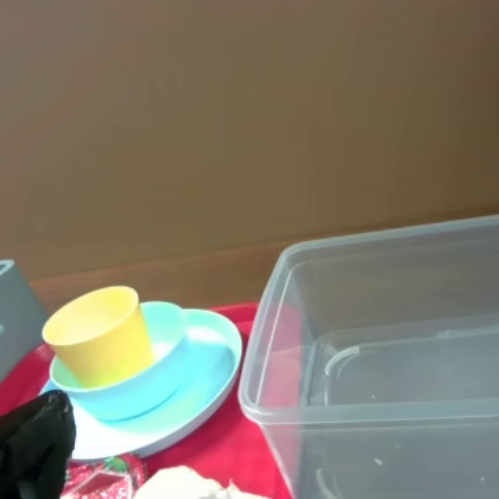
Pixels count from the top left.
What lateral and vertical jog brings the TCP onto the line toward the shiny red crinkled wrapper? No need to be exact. left by 12 cm, then down by 20 cm
